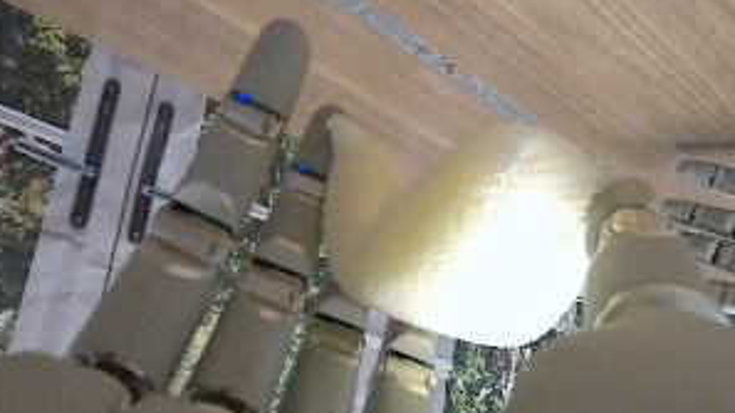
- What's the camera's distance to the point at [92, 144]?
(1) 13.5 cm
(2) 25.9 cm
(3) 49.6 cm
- (3) 49.6 cm
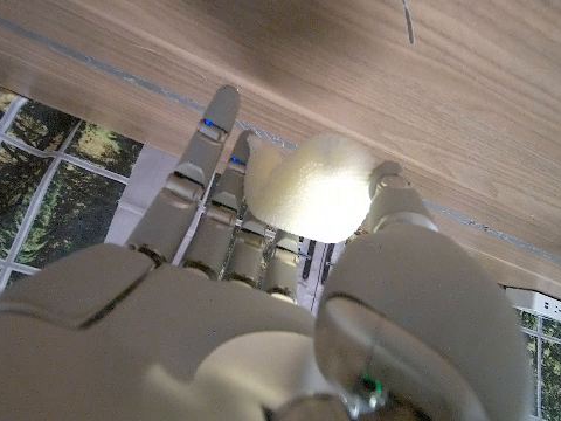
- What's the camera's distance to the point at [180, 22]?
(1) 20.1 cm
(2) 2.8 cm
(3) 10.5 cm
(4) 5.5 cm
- (1) 20.1 cm
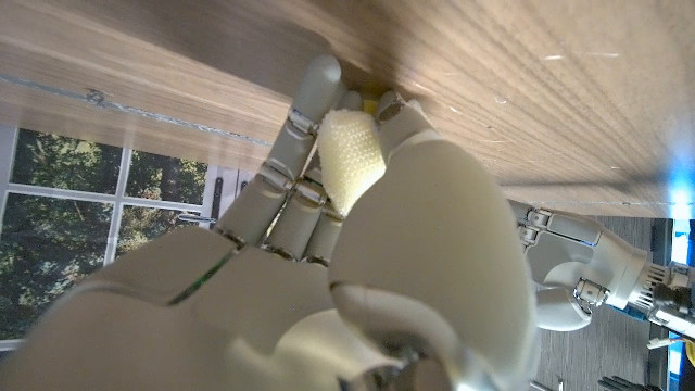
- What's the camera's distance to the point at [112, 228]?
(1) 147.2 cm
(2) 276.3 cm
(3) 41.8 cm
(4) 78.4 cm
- (4) 78.4 cm
